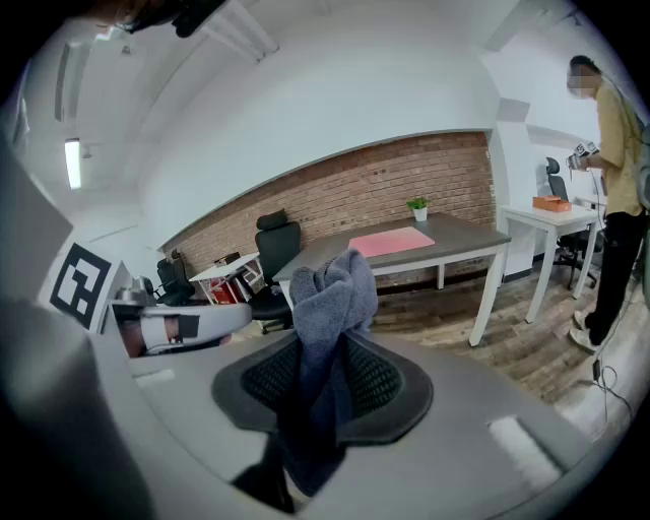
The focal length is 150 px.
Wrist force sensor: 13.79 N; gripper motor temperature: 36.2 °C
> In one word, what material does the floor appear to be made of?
Wood
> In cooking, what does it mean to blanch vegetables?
Boil them briefly, then cool them quickly
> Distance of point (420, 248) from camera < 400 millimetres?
Nope.
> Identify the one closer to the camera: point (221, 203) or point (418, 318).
I'd say point (418, 318).
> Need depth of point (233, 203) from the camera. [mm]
Looks like 1631 millimetres.
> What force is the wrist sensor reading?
The wrist force sensor reads 13.79 N.
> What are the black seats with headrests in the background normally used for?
They are normally used for sitting on, for example while working at a desk.
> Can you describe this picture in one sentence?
A wide fisheye view of a bright room shows a blue-grey cloth draped over something black and mesh-like in front, with tables, black chairs, a brick wall panel and a person standing on the right.
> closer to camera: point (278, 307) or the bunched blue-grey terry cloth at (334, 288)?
The bunched blue-grey terry cloth at (334, 288) is nearer the lens.
